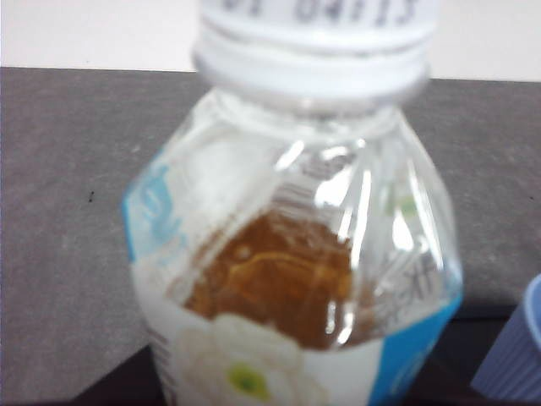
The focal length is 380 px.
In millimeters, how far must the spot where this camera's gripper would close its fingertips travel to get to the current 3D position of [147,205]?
198

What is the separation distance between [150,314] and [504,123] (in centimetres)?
58.9

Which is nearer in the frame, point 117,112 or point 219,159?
point 219,159

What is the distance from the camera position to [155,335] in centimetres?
8.0

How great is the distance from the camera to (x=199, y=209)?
290 millimetres

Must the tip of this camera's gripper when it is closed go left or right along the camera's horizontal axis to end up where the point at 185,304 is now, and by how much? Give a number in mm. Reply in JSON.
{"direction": "left", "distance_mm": 21}

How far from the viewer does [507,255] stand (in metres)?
0.356

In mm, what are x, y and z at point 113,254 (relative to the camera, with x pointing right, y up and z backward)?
(-137, -42, -323)

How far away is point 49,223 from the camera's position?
0.343m

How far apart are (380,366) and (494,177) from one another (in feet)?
1.441

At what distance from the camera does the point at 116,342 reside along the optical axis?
267mm

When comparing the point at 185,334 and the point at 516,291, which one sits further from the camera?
the point at 516,291

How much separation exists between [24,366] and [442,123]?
52.5 cm

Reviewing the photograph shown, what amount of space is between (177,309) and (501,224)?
1.286ft

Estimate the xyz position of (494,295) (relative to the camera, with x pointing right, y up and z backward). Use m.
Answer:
(0.181, -0.077, -0.321)

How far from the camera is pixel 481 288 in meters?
0.325

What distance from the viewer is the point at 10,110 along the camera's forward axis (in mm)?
477

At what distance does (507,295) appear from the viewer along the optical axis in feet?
1.056

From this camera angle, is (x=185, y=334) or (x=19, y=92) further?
(x=19, y=92)

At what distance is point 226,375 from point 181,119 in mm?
457

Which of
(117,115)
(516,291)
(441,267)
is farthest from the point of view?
(117,115)

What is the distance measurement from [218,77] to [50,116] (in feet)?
0.692

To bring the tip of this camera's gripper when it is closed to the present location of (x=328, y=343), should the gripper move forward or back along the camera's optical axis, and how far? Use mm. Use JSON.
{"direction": "back", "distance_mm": 31}

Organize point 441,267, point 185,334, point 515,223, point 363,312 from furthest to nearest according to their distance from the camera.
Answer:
point 515,223
point 441,267
point 363,312
point 185,334

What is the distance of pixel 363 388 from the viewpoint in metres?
0.069

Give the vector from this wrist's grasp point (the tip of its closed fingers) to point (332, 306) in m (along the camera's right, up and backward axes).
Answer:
(0.014, 0.002, 0.021)

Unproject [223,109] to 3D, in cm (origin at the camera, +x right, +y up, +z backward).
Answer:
(-5.8, 10.3, -41.9)
